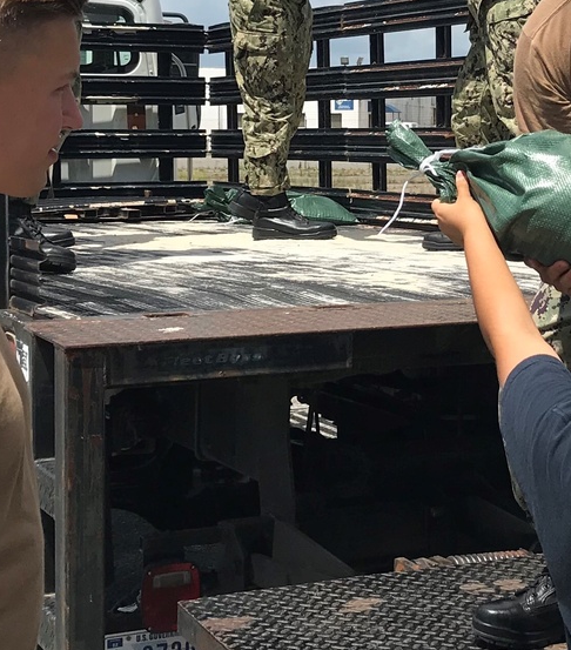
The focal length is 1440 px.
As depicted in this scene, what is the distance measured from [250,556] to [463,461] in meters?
0.92

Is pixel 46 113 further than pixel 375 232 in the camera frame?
No

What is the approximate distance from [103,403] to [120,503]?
1084 millimetres

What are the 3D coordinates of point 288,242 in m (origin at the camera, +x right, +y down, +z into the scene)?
(0.01, -0.32, 5.64)

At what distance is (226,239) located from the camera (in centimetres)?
581

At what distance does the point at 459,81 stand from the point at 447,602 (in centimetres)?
301

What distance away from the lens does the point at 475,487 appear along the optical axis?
426cm

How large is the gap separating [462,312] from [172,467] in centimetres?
104

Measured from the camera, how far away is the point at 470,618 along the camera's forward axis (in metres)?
2.88

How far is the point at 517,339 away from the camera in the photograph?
6.36 ft

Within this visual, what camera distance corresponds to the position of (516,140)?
2523 mm

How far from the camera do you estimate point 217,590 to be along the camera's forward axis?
11.8 ft

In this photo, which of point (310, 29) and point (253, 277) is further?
point (310, 29)

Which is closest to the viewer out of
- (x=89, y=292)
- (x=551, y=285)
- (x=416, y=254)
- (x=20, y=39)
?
(x=20, y=39)

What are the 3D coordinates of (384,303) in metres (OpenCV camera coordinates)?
(0.25, -0.05, 3.62)

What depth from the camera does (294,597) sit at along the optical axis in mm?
2965

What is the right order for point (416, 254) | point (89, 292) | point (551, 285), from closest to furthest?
point (551, 285)
point (89, 292)
point (416, 254)

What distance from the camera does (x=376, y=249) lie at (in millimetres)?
5191

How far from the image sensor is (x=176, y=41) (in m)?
8.19

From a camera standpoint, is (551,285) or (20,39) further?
(551,285)

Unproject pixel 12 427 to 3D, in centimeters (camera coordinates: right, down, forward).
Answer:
(-27, 10, 142)

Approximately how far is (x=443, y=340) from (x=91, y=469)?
944 mm

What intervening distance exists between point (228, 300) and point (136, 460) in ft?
2.14
